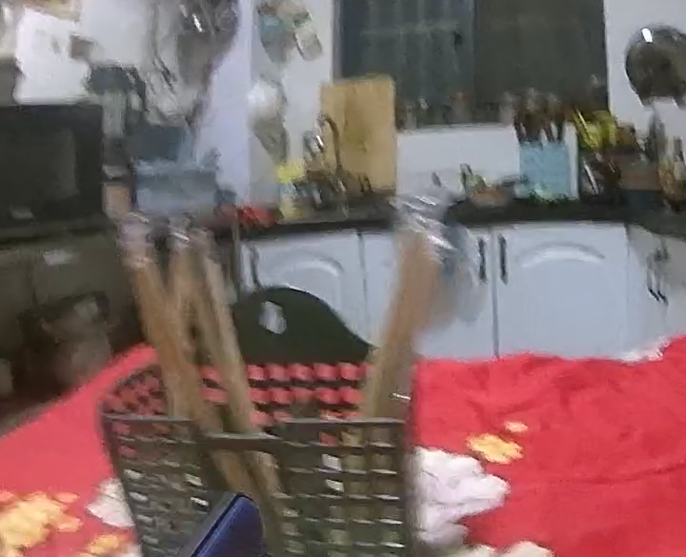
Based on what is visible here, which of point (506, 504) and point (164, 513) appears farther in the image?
point (506, 504)

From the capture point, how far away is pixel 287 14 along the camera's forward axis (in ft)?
7.629

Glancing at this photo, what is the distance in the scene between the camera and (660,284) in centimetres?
118.6

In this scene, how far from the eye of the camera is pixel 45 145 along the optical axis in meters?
1.079

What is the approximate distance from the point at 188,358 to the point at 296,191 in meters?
2.135

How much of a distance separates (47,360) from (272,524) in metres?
1.185

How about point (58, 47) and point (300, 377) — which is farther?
point (58, 47)

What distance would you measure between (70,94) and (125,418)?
5.598 feet

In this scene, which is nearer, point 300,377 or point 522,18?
point 300,377

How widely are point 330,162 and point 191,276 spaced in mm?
1988

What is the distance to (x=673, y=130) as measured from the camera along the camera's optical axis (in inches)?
76.57

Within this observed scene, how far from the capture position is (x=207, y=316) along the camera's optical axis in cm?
33.2

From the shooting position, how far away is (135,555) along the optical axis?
0.339 m

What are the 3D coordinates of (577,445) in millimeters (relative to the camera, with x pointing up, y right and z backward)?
(-129, 179, -414)

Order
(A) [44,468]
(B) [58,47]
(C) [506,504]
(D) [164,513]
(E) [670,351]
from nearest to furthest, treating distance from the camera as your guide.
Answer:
1. (D) [164,513]
2. (C) [506,504]
3. (A) [44,468]
4. (E) [670,351]
5. (B) [58,47]

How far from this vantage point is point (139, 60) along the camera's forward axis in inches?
77.07

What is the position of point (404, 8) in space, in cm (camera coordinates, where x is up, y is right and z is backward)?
(122.2, 21.3, -244.4)

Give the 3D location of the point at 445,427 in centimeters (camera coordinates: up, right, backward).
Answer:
(-12.9, 8.7, -49.1)

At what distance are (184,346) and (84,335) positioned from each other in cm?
112.1

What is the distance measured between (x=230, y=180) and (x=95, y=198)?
109.2 cm

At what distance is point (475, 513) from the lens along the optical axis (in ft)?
1.135

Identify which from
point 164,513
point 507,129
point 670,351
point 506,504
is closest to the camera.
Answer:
point 164,513

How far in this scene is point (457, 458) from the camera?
0.427m
